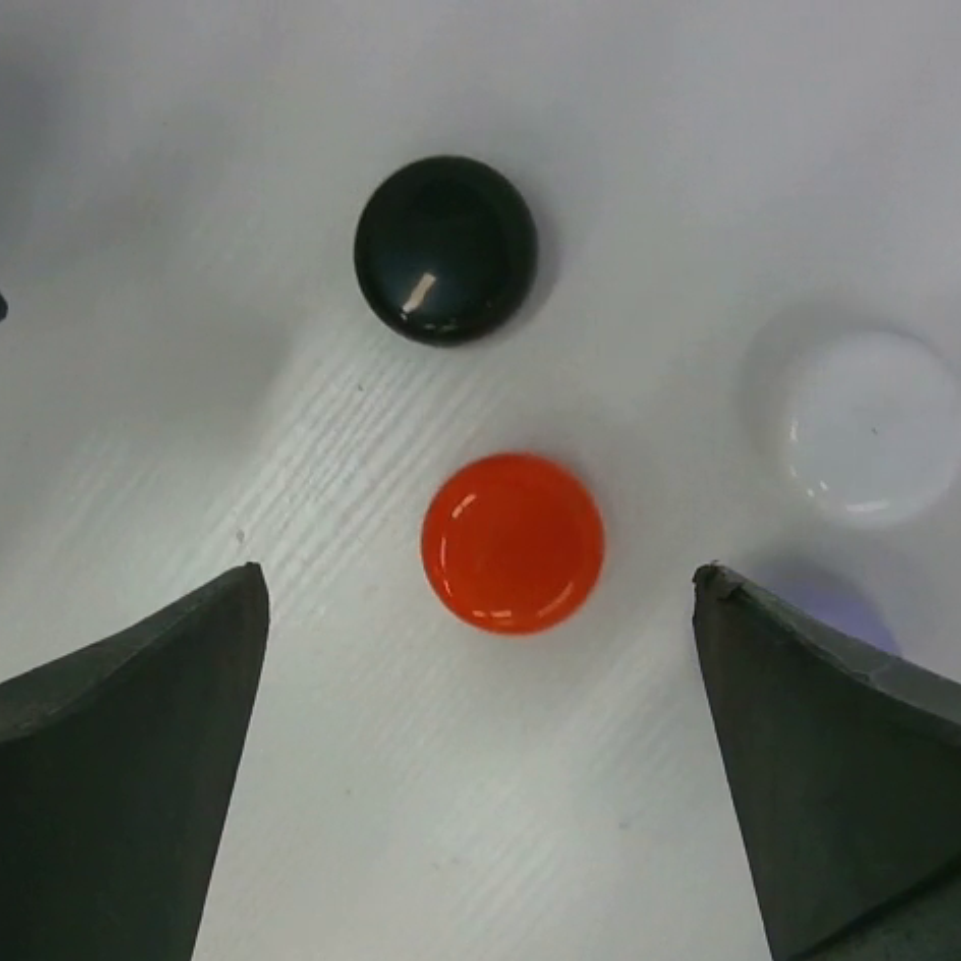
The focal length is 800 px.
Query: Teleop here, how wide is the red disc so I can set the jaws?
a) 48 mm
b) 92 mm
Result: a) 48 mm
